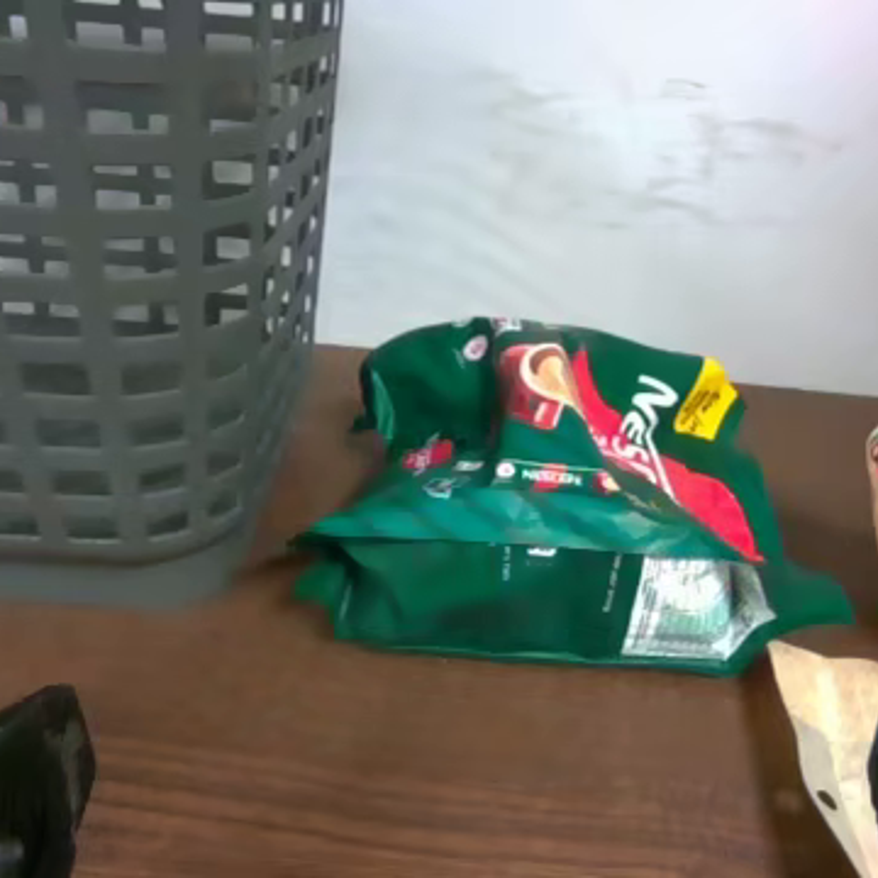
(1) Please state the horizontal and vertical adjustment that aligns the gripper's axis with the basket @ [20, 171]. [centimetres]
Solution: left 14.1 centimetres / up 4.5 centimetres
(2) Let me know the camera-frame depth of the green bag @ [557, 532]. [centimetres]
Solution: around 30.5 centimetres
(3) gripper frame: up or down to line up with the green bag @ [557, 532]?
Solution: down
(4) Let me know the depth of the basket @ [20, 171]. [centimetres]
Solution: around 23.7 centimetres
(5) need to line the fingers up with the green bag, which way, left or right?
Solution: right
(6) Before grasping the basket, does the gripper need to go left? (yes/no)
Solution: yes
